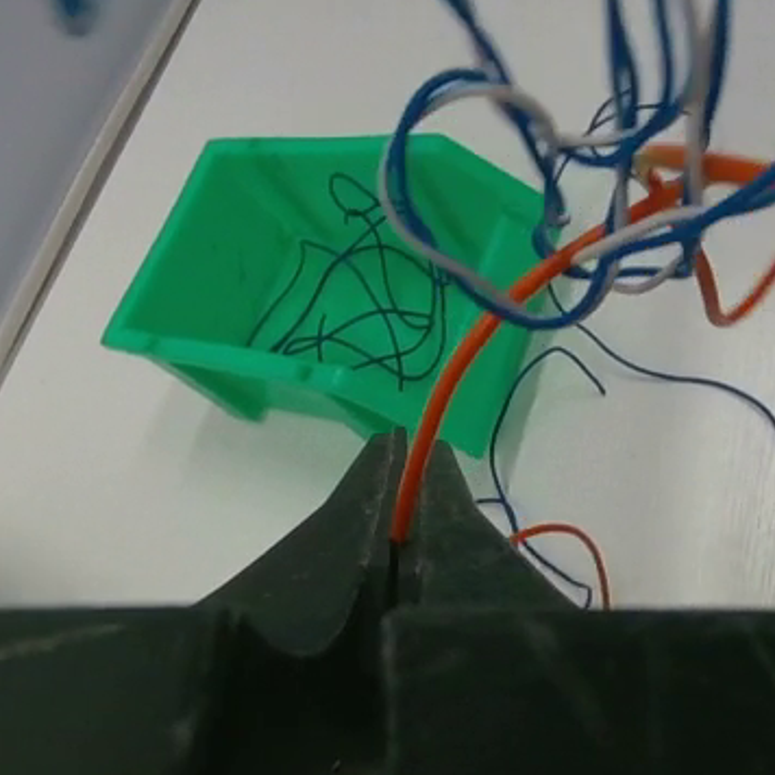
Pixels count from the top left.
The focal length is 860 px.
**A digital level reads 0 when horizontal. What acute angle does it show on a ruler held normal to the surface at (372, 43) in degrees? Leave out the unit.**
90

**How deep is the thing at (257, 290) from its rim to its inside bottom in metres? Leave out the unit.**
0.074

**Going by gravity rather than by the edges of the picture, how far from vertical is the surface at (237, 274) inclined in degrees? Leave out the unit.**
2

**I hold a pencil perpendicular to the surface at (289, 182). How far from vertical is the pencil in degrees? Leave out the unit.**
85

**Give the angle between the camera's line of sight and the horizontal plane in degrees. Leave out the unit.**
51

